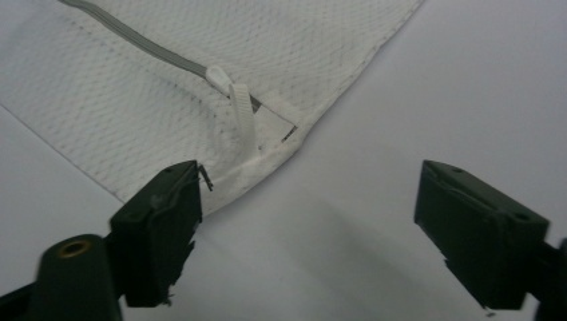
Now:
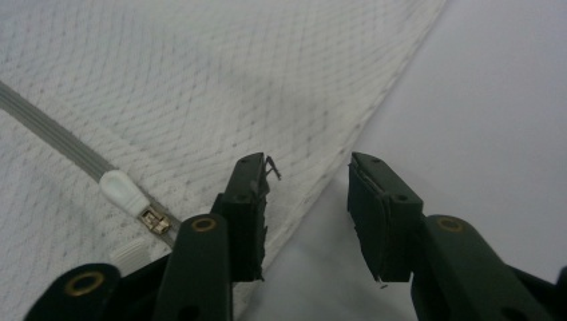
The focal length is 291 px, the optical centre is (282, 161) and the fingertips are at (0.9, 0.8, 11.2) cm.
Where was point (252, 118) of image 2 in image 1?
[301, 45]
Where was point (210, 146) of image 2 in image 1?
[272, 61]
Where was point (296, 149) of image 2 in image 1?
[332, 62]
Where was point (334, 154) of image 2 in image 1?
[358, 64]
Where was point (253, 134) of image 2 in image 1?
[302, 54]
